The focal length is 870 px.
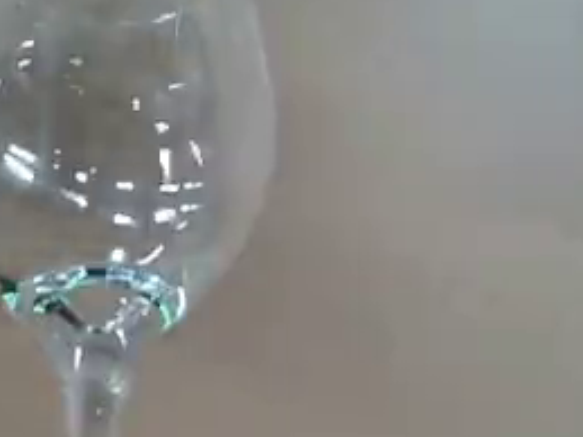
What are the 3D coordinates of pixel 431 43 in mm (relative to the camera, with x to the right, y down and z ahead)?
(53, -68, 365)

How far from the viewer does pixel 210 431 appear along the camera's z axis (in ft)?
1.463

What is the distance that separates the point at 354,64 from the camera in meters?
0.370

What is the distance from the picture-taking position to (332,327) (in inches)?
16.45

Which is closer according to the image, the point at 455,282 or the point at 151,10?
the point at 151,10

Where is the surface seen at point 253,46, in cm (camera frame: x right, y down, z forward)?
(-1.7, -6.9, 36.1)

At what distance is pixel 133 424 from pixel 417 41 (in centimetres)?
23.6

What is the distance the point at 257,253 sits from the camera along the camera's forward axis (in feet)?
1.330

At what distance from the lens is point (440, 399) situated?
43.0cm

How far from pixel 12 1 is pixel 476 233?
0.216m

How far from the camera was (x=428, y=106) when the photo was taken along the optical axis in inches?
14.74

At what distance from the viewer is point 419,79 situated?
1.216 ft

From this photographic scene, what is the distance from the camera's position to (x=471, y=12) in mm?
360

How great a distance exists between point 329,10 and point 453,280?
5.18 inches

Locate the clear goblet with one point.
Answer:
(95, 109)

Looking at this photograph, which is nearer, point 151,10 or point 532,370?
point 151,10

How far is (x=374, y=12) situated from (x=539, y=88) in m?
0.072

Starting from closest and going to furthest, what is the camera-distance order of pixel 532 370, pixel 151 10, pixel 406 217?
pixel 151 10, pixel 406 217, pixel 532 370
